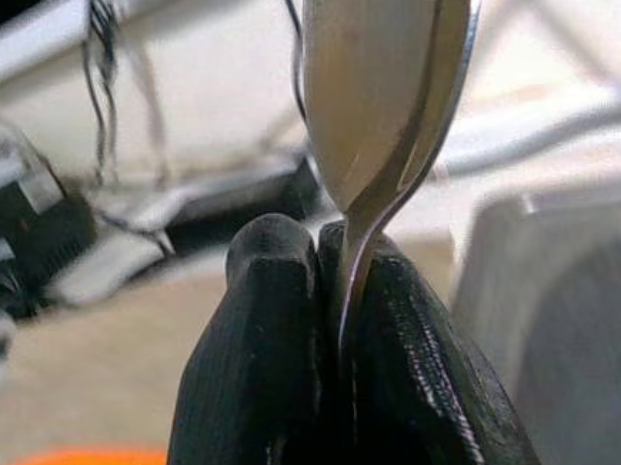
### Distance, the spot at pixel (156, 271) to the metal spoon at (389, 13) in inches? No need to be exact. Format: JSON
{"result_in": 17}

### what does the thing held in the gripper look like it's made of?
It looks like shiny metal.

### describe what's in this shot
Two black gripper fingers hold a spoon upright, with a blurry background of dark cables, a black and grey object, a grey shape on the right and a bit of orange at the bottom left.

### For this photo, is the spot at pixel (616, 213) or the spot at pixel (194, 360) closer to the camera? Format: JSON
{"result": "spot at pixel (194, 360)"}

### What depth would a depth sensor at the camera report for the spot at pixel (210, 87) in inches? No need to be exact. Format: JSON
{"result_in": 19}

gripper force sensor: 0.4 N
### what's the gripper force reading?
The gripper force reads 0.4 N.

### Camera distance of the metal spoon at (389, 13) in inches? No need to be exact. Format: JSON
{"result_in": 3}

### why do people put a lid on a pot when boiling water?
The lid traps heat, so the water boils sooner.

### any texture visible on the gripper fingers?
Yes, they have fine ridged lines running along them.

